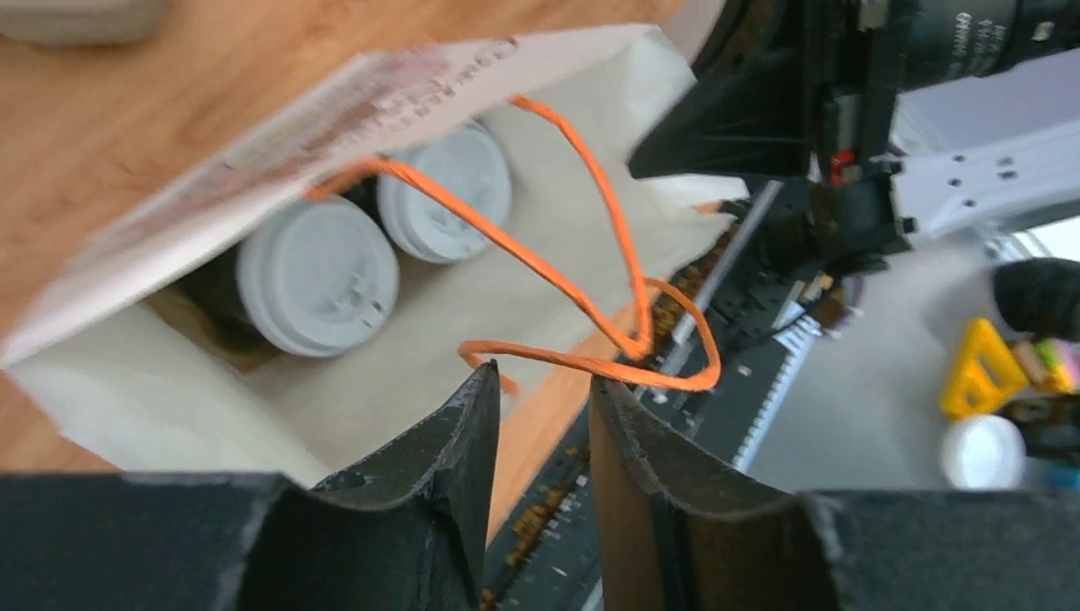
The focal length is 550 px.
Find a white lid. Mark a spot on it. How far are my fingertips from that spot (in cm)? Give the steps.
Where the fingertips would meet: pixel (544, 375), depth ~ 14.9 cm
White lid: pixel (316, 266), depth ~ 29.8 cm
Ahead = object depth - fingertip depth = 29.8 - 14.9 = 14.9 cm
Right of the fingertips ~ -12.5 cm
Down from the fingertips ~ -4.1 cm
Straight-line distance = sqrt(ahead**2 + right**2 + down**2) = sqrt(14.9**2 + (-12.5)**2 + (-4.1)**2) = 19.9 cm
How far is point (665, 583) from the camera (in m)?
0.059
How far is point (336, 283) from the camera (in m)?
0.306
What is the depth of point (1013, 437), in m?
0.592
